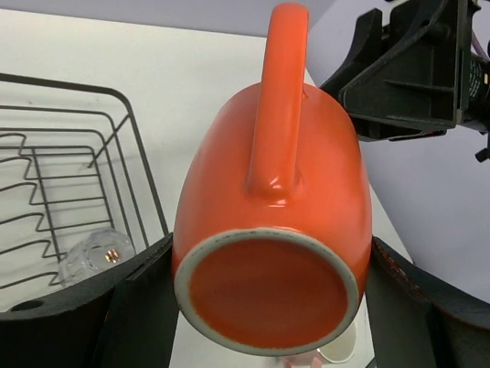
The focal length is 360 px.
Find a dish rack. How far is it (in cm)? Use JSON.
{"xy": [76, 177], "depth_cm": 44.3}
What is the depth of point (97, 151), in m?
0.474
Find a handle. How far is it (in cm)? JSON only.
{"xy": [272, 177], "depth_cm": 9.9}
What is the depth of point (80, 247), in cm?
33.1
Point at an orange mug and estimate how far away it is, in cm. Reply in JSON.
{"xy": [272, 239], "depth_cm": 9.7}
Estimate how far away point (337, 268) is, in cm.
10.3
